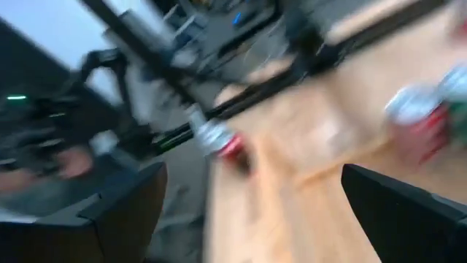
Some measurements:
Would the gripper have to move left or right to meet the green can near column 453, row 85?

Going by the photo, right.

The red cola can near column 416, row 108 — left of the gripper or not? Return a boolean.

false

How much reach is still needed along the approach axis to get level with the red cola can near column 416, row 108, in metres?

0.195 m or so.

find the forward offset of the green can near column 453, row 85 from the fingertips along the gripper's axis
Give it in metres.

Estimated 0.198 m.

